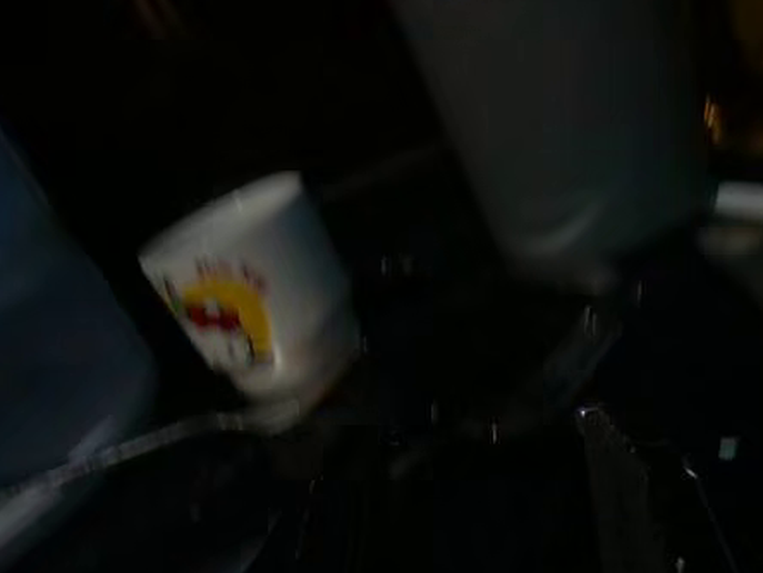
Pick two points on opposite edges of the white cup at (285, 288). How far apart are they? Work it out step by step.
Physical span ≈ 7.9 cm
Edges: (196, 348), (336, 255)
Span in the image = √((336 - 196)² + (348 - 255)²) = 168 px
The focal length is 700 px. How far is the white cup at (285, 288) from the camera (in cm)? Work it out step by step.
Distance = focal length × physical span / span in the image = 700 × 7.9 / 168 = 32.9 cm
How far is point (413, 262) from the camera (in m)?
0.402
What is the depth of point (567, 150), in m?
0.291
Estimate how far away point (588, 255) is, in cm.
30.8
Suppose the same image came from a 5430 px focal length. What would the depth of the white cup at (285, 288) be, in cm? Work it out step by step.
Distance = focal length × physical span / span in the image = 5430 × 7.9 / 168 = 255.3 cm
